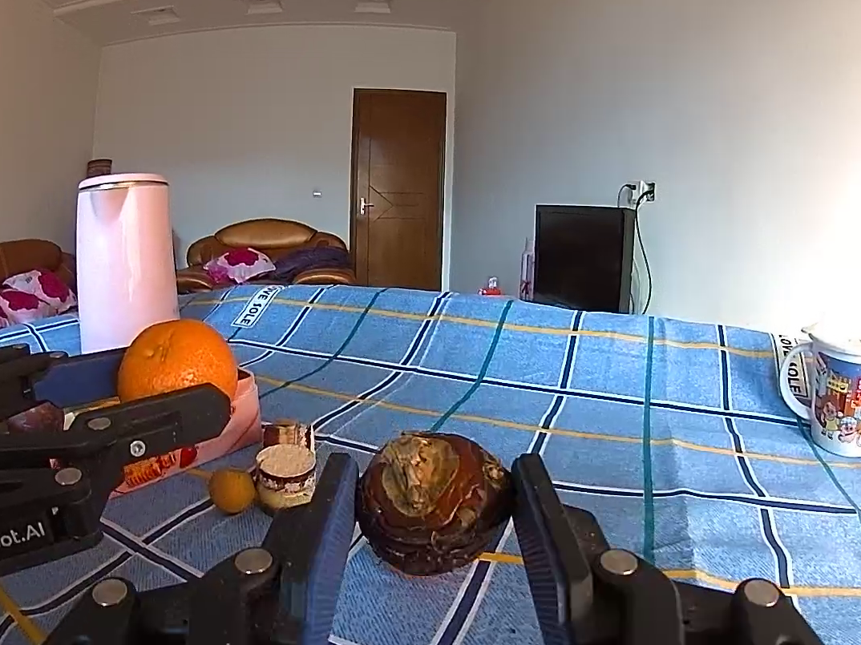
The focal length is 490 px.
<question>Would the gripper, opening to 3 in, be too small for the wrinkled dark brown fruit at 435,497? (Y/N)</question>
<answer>N</answer>
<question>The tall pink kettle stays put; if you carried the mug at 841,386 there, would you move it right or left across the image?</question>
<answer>left</answer>
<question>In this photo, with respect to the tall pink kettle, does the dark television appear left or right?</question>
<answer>right</answer>
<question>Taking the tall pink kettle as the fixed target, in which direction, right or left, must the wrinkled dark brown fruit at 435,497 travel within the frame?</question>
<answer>left</answer>
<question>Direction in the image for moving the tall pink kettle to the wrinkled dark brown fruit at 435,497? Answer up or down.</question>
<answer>down</answer>
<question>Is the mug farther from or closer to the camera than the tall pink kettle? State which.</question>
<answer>closer</answer>
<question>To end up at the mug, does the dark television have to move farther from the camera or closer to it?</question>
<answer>closer</answer>
